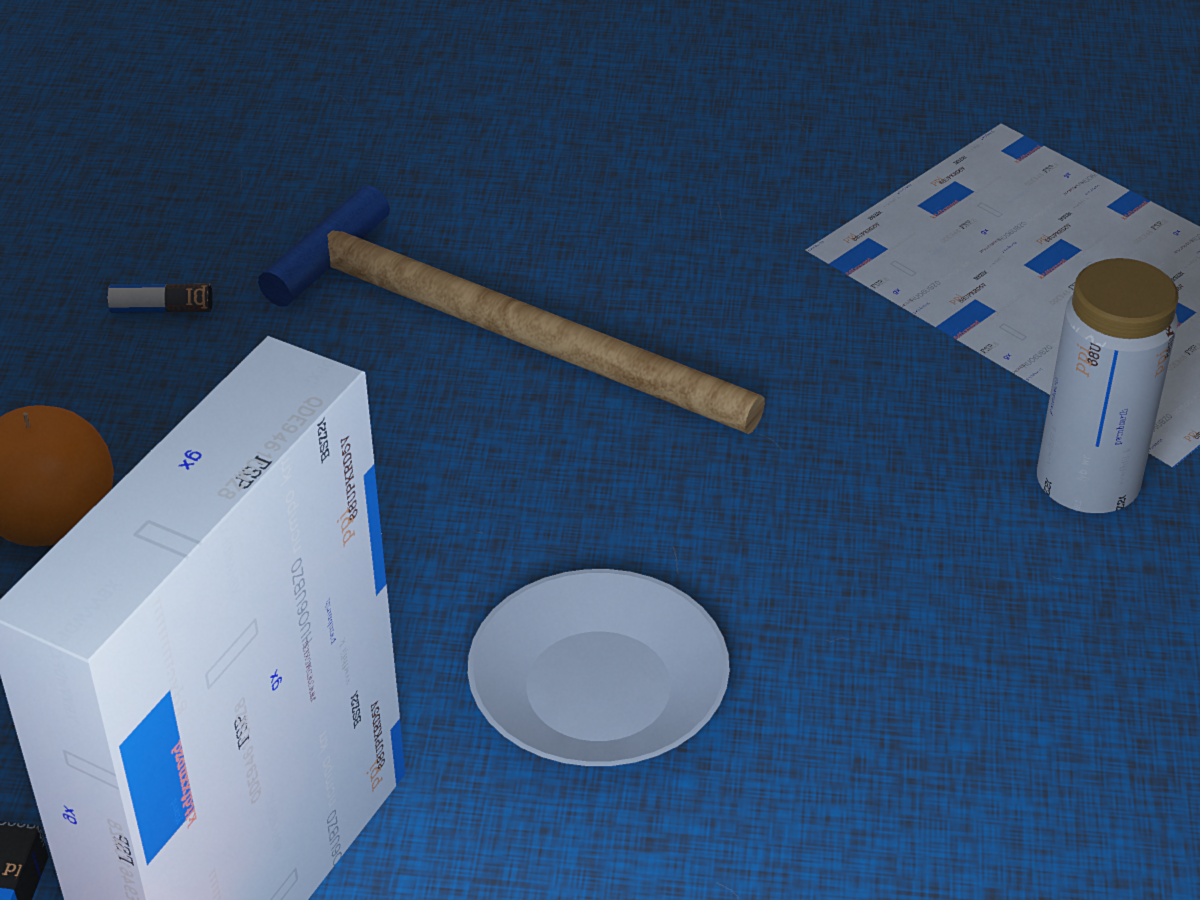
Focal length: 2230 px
Operator: What is the distance between the camera and the battery at pixel (160, 298)? Tell me briefly.
Robot: Its depth is about 4.7 ft.
Operator: How far off is the spot at pixel (1017, 234) from whoever took this picture? Tell me briefly.
Robot: Somewhere near 4.9 ft.
Operator: Is the separation between the hammer at pixel (495, 312) and the camera under 1.9 ft? Reply YES or NO.
Robot: NO
